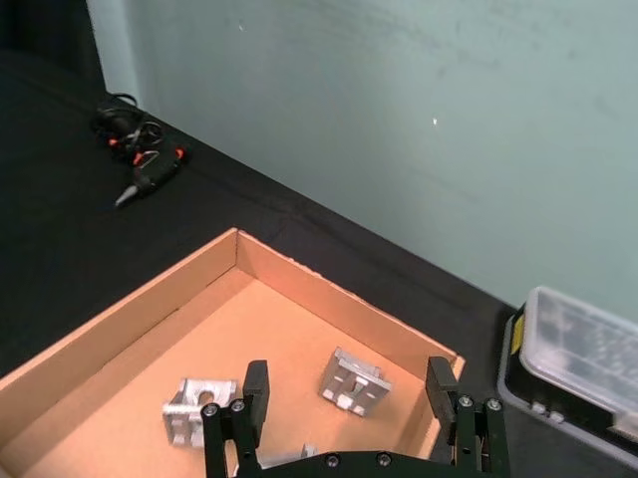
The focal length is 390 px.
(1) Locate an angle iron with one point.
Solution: <353, 381>
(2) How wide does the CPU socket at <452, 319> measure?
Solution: Not in frame
